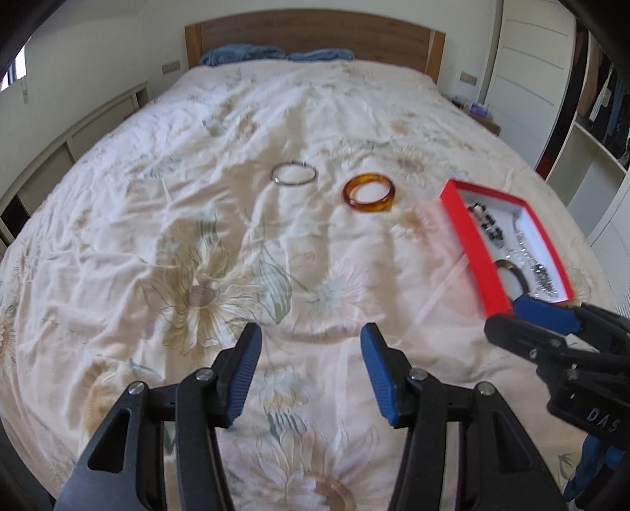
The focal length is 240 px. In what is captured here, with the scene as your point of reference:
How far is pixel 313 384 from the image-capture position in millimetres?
181

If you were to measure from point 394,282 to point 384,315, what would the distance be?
0.045 meters

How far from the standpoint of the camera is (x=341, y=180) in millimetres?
349

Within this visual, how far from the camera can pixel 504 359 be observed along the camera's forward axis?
18.0cm

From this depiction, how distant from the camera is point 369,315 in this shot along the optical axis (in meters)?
0.212

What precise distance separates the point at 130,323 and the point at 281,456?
17.5cm

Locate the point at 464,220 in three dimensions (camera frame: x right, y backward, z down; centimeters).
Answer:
(19.2, -25.7, -5.6)

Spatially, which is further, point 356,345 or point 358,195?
point 358,195

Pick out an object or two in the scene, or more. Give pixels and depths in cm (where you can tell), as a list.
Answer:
- open wardrobe [606,98]
- nightstand [482,121]: 120.7 cm
- red jewelry box [468,232]: 25.0 cm
- wooden headboard [315,33]
- thin silver bangle [295,177]
- amber bangle [369,192]

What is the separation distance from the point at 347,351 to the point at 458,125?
846mm

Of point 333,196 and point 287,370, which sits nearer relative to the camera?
point 287,370

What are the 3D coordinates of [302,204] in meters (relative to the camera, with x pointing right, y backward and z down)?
(-0.012, -0.314, -0.080)

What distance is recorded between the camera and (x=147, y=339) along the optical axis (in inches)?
6.97

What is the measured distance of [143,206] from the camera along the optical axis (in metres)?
0.284

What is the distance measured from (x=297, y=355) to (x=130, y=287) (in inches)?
7.05

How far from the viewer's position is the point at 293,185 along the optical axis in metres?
0.337

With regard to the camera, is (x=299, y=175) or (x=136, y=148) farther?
(x=136, y=148)

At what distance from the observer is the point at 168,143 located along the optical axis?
0.450 metres
